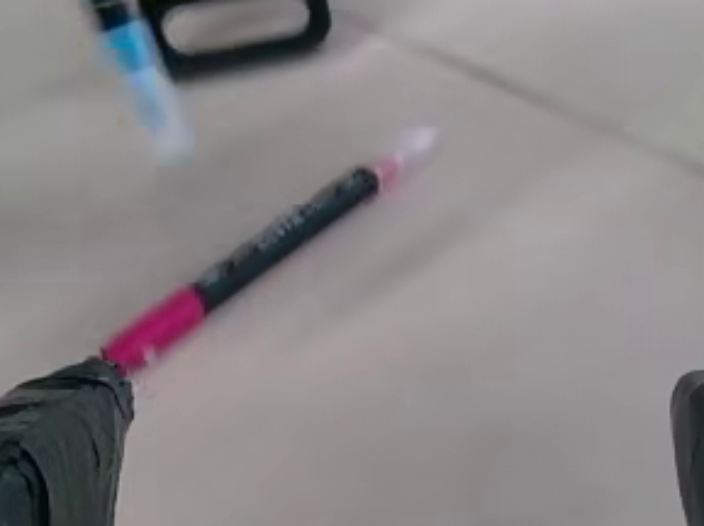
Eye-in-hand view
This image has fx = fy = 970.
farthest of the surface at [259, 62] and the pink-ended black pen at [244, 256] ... the surface at [259, 62]
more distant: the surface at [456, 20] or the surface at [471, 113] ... the surface at [456, 20]
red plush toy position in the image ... no red plush toy visible
